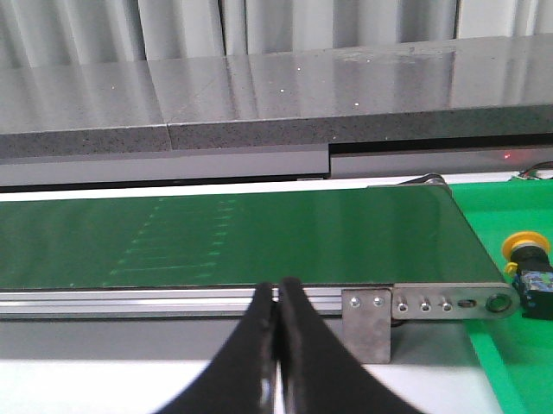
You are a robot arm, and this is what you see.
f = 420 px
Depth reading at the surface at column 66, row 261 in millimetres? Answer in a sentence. The range from the camera to the surface at column 66, row 261 is 349 mm.
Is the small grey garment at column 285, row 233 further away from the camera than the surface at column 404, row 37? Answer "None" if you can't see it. None
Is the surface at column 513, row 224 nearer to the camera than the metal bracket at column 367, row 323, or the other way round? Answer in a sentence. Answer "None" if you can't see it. Of the metal bracket at column 367, row 323 and the surface at column 513, row 224, the one in front from the camera's view is the metal bracket at column 367, row 323.
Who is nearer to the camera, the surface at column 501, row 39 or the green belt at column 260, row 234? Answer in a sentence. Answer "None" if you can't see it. From the camera's viewpoint, the closer of the surface at column 501, row 39 and the green belt at column 260, row 234 is the green belt at column 260, row 234.
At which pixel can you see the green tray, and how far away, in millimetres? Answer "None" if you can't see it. column 518, row 354, 314 mm
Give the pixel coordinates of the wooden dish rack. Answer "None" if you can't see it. None
